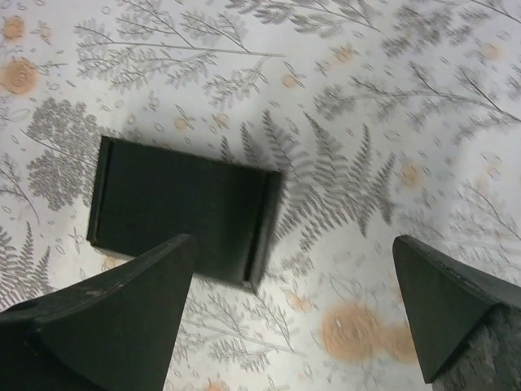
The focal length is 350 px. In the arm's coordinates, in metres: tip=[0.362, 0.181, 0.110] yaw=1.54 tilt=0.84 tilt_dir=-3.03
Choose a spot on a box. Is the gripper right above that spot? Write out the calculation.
Box: pixel (168, 193)
Going straight down, the gripper lands at: (319, 218)
Error right in the image ≈ -0.101 m
Error up in the image ≈ 0.020 m
Image right, in the arm's axes = (cos(yaw), sin(yaw)) = (cos(1.54), sin(1.54)) = (0.031, 1.000)
Image up, in the arm's axes = (-sin(yaw), cos(yaw)) = (-1.000, 0.031)
Move = error right × image right + error up × image up = -0.101 × (0.031, 1.000) + 0.020 × (-1.000, 0.031) = (-0.023, -0.100) m
Goal = tip + move = (0.362, 0.181) + (-0.023, -0.100) = (0.339, 0.081) m
Distance to move = √((-0.023)² + (-0.100)²) = 0.103 m
Lined up (within 0.02 m)? 0.103 ≥ 0.02, so no
